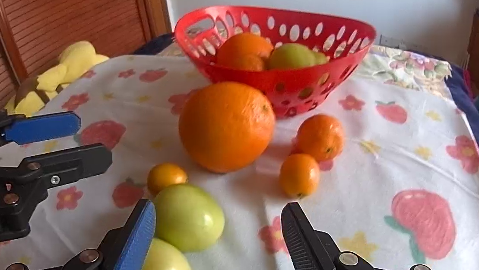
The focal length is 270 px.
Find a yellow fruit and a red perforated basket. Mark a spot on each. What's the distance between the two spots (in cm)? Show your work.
Yellow fruit: pixel (163, 176), depth ≈ 22.1 cm
Red perforated basket: pixel (295, 91), depth ≈ 24.4 cm
Difference in the image plane ≈ 14.2 cm
Depth difference = 24.4 − 22.1 = 2.3 cm
Straight-line distance = √(difference in the image plane² + depth difference²) = √(14.2² + 2.3²) = 14.4 cm
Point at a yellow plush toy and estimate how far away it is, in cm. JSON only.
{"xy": [77, 59], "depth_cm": 64.0}
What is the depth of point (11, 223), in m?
0.082
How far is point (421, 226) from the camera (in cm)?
17.4
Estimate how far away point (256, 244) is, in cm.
19.3
